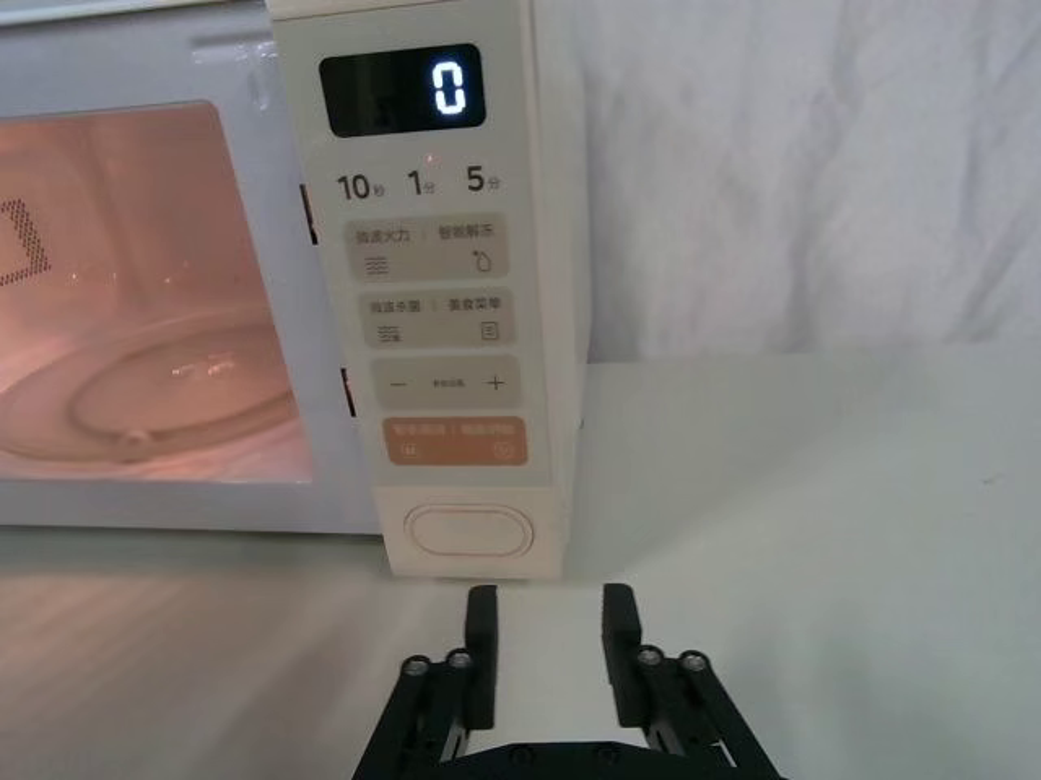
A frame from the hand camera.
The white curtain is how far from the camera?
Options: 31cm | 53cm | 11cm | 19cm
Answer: 53cm
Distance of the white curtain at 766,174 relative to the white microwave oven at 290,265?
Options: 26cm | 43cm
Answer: 43cm
